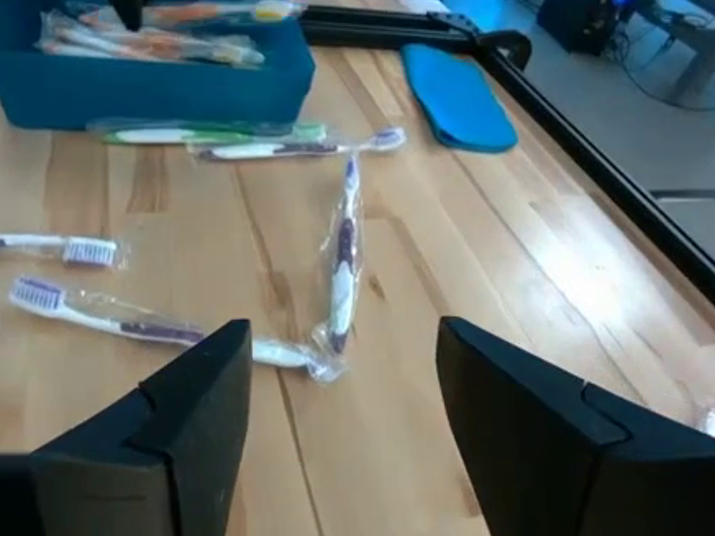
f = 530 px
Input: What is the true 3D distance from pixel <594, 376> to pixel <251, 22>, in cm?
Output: Around 43.8 cm.
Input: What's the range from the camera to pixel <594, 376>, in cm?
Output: It's 36.4 cm away.
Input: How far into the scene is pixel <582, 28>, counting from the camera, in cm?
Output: About 313.9 cm.
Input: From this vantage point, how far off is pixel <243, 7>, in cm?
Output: Somewhere near 50.5 cm.
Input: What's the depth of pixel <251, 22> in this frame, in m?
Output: 0.521 m from the camera.
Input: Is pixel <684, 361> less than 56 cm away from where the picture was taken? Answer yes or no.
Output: yes
